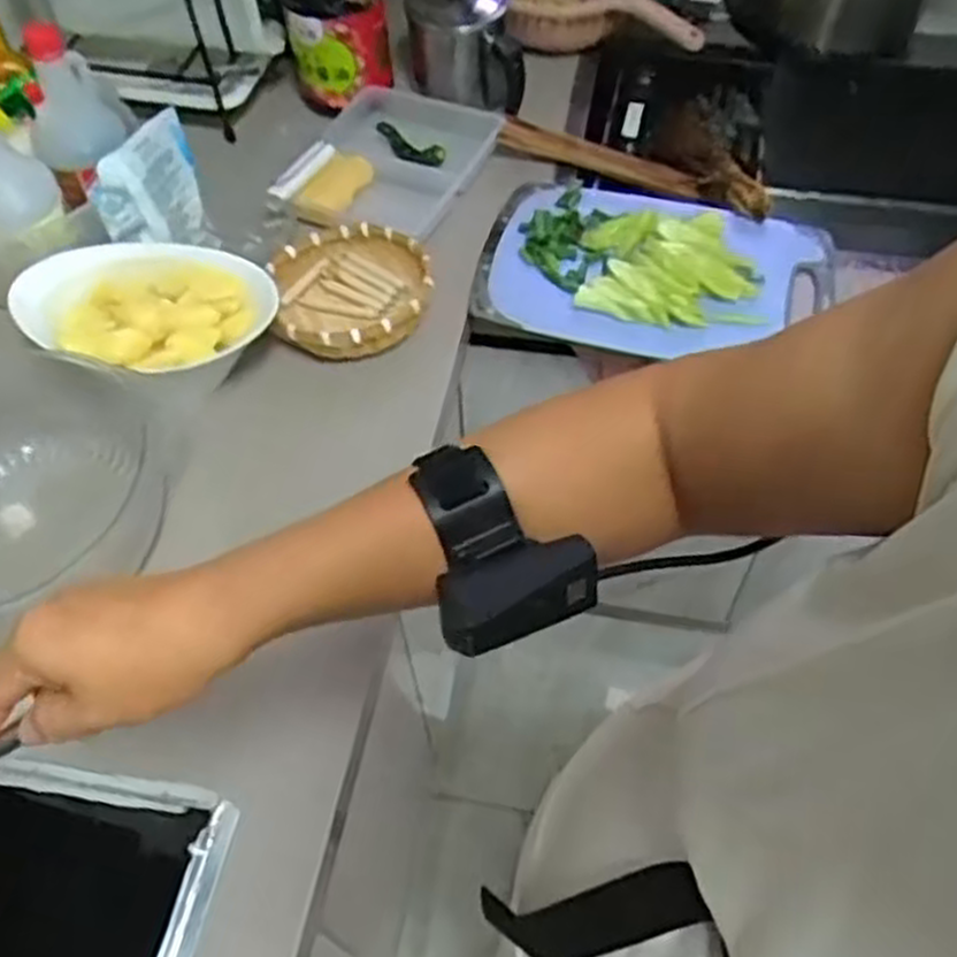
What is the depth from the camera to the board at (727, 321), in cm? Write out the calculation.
Opposite edges: (491, 244), (830, 305)
Real size parallel to the image plane ≈ 34.2 cm
Size in the image = √((830 − 491)² + (305 − 244)²) = 344 px
Focal length ≈ 910 px
Distance from the camera = focal length × real size / size in the image = 910 × 34.2 / 344 = 90.5 cm
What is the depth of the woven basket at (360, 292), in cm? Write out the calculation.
Opposite edges: (267, 267), (430, 267)
Real size parallel to the image plane ≈ 15.8 cm
Size in the image = 430 − 267 = 163 px
Distance from the camera = focal length × real size / size in the image = 910 × 15.8 / 163 = 88.2 cm
